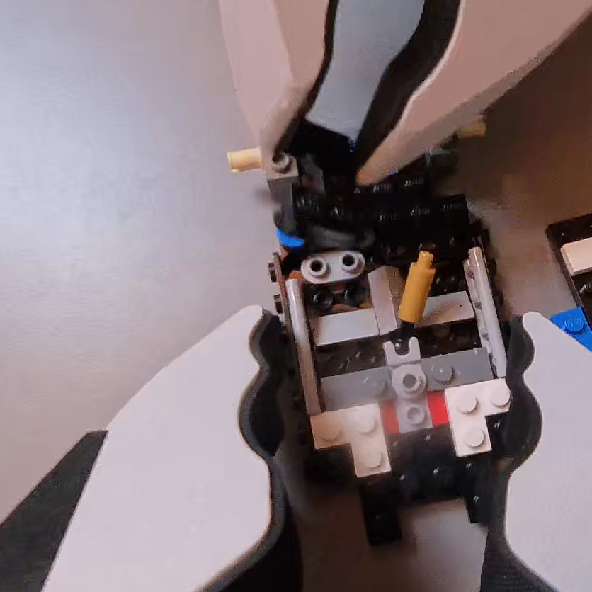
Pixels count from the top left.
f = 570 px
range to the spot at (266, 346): 4.8 in
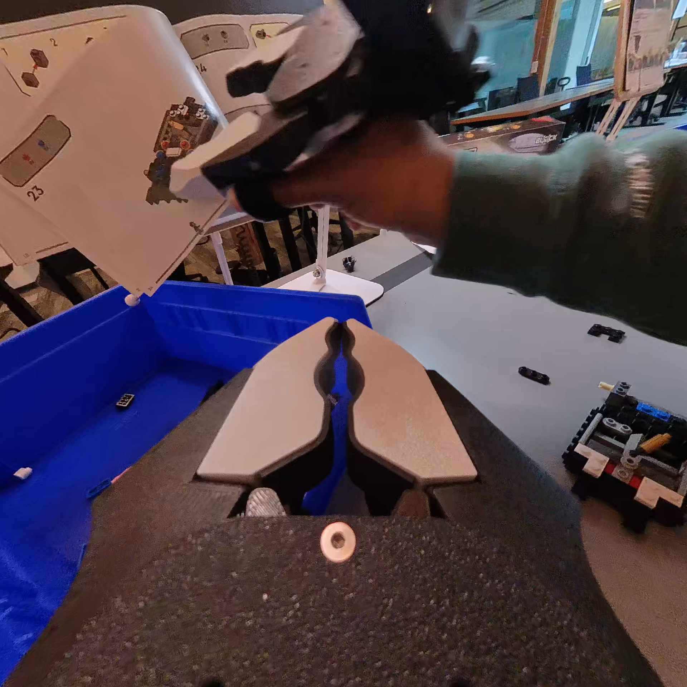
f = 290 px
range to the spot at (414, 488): 2.4 in
